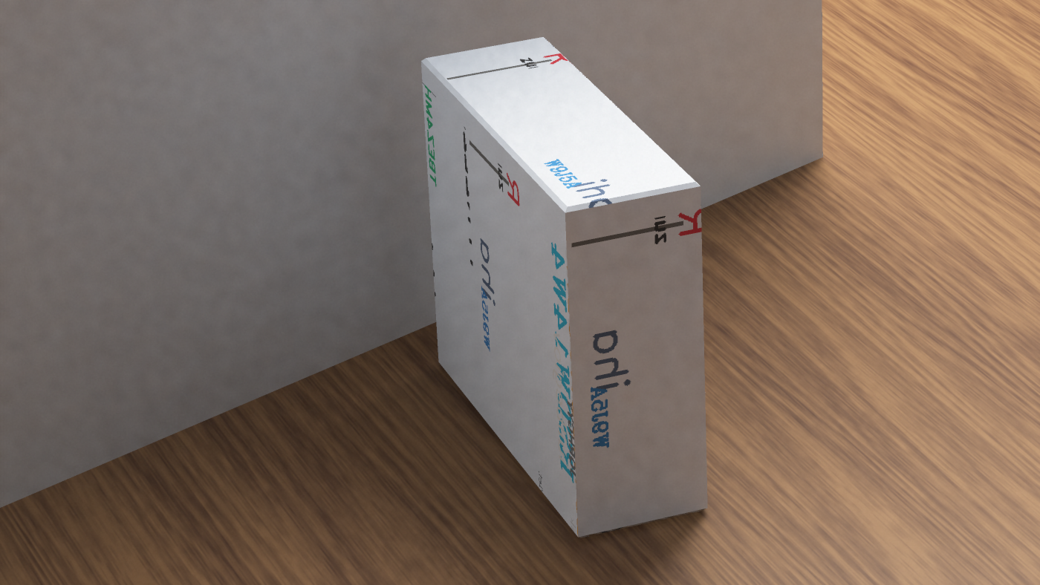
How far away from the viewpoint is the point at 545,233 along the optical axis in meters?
0.69

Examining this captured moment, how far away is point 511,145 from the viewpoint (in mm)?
704

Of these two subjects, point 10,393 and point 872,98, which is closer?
point 10,393

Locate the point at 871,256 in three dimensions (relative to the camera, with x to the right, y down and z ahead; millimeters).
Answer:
(80, -8, 818)

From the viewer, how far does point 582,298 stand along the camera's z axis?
68.6 cm

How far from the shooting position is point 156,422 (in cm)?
75.1

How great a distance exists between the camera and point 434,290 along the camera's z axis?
79.4cm

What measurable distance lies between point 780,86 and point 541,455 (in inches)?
6.47

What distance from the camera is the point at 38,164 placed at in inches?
27.92

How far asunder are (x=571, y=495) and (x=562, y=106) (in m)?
0.08

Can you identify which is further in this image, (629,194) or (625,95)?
(625,95)

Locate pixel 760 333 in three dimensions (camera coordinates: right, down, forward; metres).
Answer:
(0.053, 0.009, 0.786)

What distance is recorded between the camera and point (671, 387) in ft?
2.30

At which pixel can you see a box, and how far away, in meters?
(567, 283), 0.683 meters

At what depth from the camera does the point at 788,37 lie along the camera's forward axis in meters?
0.85

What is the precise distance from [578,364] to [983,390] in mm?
109

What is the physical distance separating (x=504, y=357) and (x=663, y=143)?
0.378 ft

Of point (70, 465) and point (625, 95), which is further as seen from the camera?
point (625, 95)
